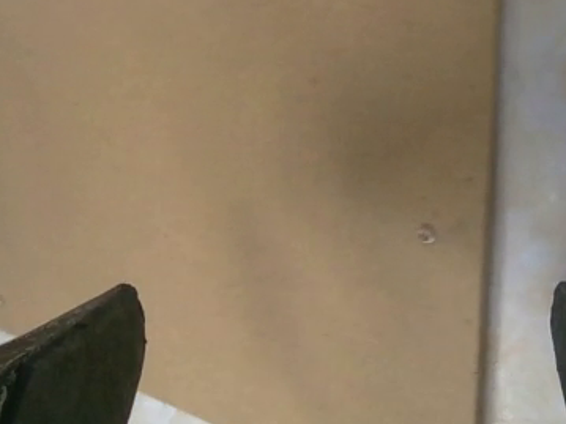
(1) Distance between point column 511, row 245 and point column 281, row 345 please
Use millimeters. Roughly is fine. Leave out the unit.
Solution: 82
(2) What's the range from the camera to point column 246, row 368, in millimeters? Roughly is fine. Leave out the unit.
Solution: 217
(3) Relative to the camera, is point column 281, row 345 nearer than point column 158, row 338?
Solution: Yes.
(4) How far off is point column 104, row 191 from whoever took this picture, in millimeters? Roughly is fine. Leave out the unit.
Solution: 235
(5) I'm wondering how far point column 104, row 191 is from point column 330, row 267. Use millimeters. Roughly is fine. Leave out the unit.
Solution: 91
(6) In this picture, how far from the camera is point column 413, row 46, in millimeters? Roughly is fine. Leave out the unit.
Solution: 148
